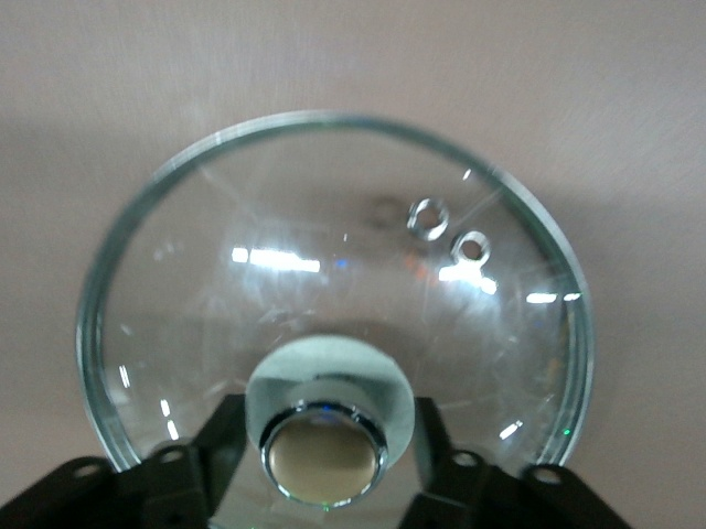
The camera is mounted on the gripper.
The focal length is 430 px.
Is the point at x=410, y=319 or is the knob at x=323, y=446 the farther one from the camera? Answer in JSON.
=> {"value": "point at x=410, y=319"}
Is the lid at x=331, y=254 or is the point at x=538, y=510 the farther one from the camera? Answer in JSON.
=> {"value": "lid at x=331, y=254"}
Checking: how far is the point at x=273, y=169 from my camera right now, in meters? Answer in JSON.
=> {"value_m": 0.185}
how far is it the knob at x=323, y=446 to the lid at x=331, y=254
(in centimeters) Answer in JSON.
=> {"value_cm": 8.4}
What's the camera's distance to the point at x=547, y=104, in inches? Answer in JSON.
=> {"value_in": 7.0}
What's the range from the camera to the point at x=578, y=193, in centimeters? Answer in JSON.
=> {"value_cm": 18.8}
